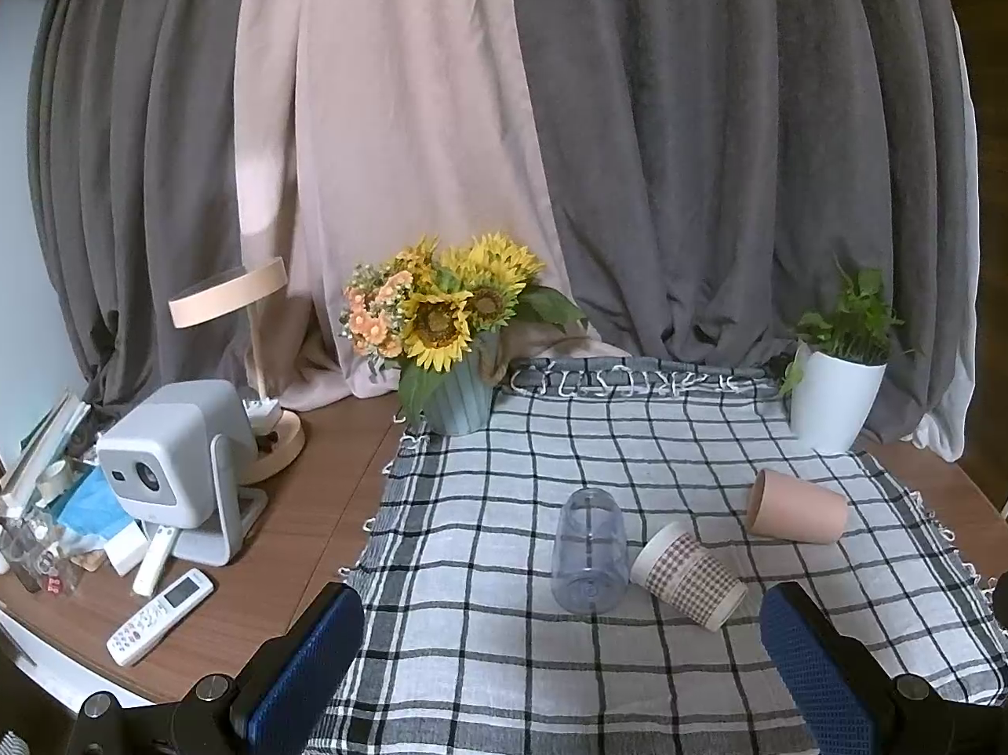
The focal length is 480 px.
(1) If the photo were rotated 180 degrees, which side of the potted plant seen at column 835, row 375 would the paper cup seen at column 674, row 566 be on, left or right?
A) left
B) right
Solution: B
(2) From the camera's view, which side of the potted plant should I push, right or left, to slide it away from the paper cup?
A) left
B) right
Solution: A
